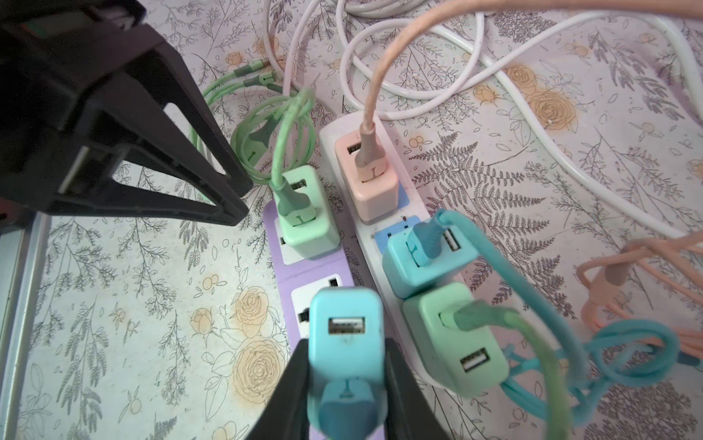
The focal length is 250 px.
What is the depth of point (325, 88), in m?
0.25
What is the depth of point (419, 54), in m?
0.25
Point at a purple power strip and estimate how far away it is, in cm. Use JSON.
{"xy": [298, 274], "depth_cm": 16.4}
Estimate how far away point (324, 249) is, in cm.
14.8
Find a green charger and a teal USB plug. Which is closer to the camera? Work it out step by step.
Green charger: pixel (465, 361), depth ≈ 10.2 cm
Teal USB plug: pixel (348, 399), depth ≈ 7.1 cm
Depths: 7.1 < 10.2
Closer to the camera: teal USB plug
